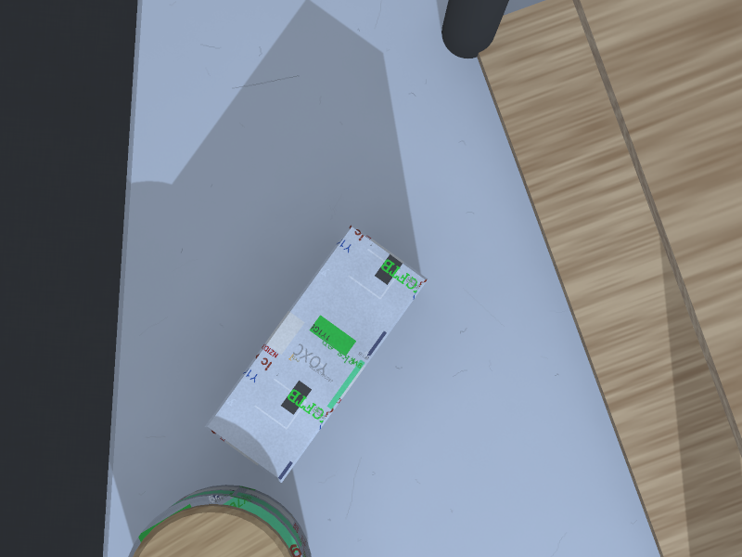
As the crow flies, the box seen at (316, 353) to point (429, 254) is 0.088m.
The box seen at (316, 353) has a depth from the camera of 0.778m.
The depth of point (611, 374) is 0.835m.
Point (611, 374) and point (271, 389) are 0.137m apart.
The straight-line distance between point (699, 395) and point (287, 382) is 0.162m.
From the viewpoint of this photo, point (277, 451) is 0.777m away.
